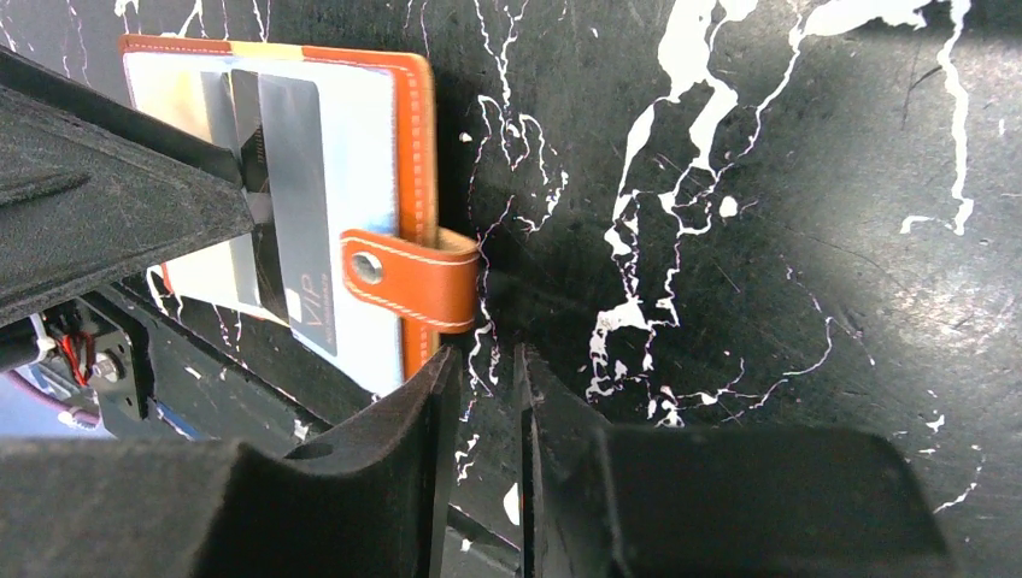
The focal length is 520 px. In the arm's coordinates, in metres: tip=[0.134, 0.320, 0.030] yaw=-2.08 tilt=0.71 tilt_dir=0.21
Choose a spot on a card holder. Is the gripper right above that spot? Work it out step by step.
Card holder: at (395, 292)
Spot straight below the gripper: (511, 335)
Error right in the image ≈ -0.022 m
Error up in the image ≈ 0.019 m
Image right, in the arm's axes = (cos(yaw), sin(yaw)) = (cos(-2.08), sin(-2.08)) = (-0.487, -0.873)
Image up, in the arm's axes = (-sin(yaw), cos(yaw)) = (0.873, -0.487)
Move = error right × image right + error up × image up = -0.022 × (-0.487, -0.873) + 0.019 × (0.873, -0.487) = (0.027, 0.010) m
New position = tip + move = (0.134, 0.320) + (0.027, 0.010) = (0.161, 0.330) m
Distance to move = √(0.027² + 0.010²) = 0.029 m
Lined up (within 0.02 m)? 0.029 ≥ 0.02, so no
